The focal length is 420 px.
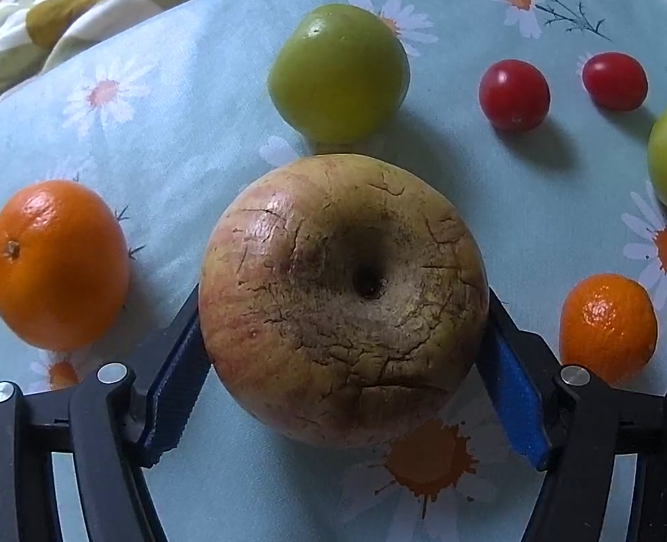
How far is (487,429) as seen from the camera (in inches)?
4.96

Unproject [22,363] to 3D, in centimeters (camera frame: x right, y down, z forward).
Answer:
(-12.7, 4.6, 13.5)

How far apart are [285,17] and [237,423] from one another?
19.5 cm

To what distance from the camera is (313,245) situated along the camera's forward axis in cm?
8.2

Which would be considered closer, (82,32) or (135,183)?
(135,183)

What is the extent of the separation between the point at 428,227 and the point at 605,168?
0.408ft

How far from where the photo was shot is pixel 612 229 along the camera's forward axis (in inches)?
5.73

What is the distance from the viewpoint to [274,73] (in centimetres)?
13.5

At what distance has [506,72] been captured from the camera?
0.144 m

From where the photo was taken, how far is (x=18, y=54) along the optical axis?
0.419m

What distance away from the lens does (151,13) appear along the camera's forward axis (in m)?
0.386

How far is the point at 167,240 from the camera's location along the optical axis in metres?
0.151

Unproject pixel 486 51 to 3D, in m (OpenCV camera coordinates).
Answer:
(0.078, -0.108, 0.179)

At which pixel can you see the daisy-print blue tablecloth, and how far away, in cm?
(281, 514), 11.9 cm

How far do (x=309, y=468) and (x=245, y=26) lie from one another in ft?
0.682

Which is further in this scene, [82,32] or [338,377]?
[82,32]

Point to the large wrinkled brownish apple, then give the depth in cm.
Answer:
(344, 299), 8.3 cm

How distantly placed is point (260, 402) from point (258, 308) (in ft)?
0.064

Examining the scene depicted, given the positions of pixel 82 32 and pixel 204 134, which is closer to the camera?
pixel 204 134
